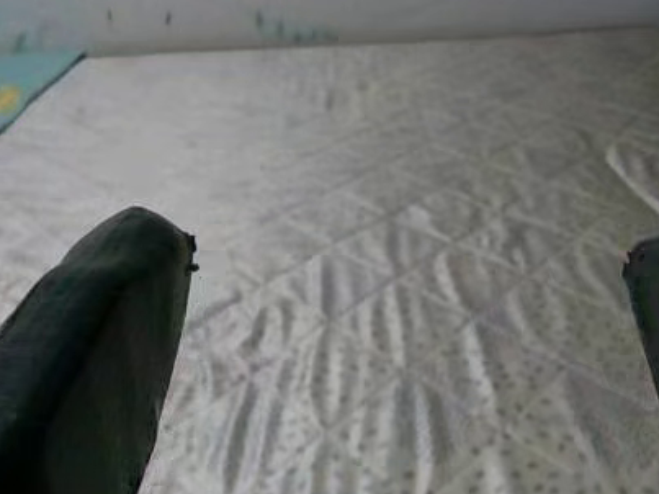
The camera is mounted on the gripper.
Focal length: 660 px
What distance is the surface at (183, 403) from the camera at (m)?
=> About 0.554 metres from the camera.
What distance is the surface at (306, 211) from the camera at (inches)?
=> Maybe 30.8 inches.
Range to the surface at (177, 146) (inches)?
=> Around 37.4 inches.
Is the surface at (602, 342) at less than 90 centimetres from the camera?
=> yes
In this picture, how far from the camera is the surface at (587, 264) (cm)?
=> 66.8 centimetres, roughly.
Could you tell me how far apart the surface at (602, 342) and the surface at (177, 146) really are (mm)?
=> My estimate is 631 millimetres.
